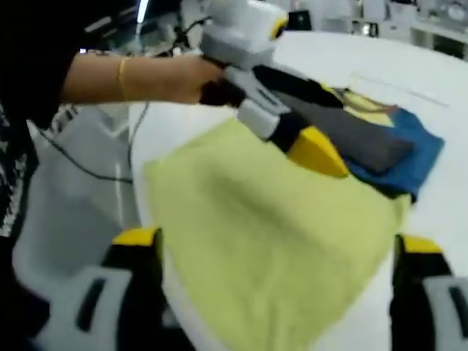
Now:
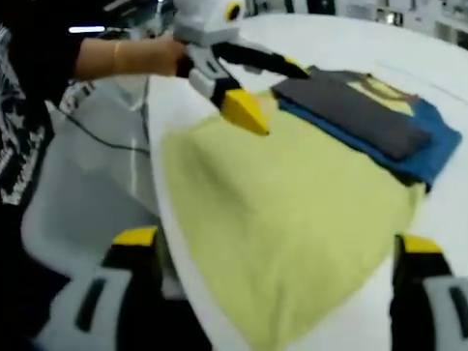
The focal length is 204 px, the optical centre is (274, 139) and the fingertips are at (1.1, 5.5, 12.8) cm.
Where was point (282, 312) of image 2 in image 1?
[278, 325]
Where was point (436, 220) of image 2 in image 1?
[425, 228]
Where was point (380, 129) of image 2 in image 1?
[360, 143]
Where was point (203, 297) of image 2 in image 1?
[196, 322]
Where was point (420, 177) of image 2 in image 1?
[404, 189]
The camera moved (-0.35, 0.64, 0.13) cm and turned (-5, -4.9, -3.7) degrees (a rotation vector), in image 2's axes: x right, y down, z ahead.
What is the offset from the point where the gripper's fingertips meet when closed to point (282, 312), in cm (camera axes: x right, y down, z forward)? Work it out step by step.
In image 1: (278, 325)
Lens distortion: too large to triangulate
Depth ≈ 12.6 cm
Right of the camera ≈ 0.7 cm
Down from the camera ≈ 14.6 cm
Offset = (right, down, depth) − fingertips = (0.7, 14.6, 12.6) − (1.1, 5.5, 12.8) = (-0.4, 9.1, -0.2) cm
Between the fingers? no
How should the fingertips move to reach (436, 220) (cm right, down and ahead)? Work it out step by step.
In image 1: (425, 228)
Lens distortion: too large to triangulate
Depth ≈ 15.4 cm
Right of the camera ≈ 17.5 cm
Down from the camera ≈ 8.8 cm
Offset = (right, down, depth) − fingertips = (17.5, 8.8, 15.4) − (1.1, 5.5, 12.8) = (16.4, 3.3, 2.6) cm
Between the fingers? no
